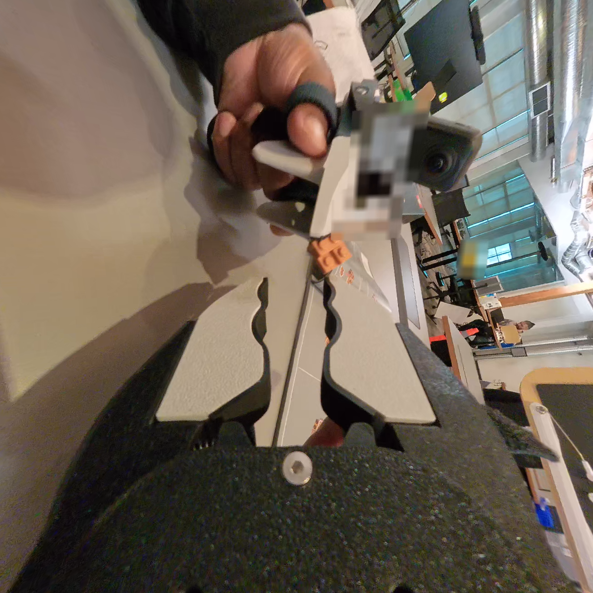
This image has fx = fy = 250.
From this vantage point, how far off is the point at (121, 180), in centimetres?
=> 15.1
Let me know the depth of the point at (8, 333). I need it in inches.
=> 4.0
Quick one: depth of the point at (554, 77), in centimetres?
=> 424.2
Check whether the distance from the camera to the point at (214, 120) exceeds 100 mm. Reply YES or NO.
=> YES
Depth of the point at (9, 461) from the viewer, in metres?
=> 0.093
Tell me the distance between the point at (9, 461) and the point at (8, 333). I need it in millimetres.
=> 48
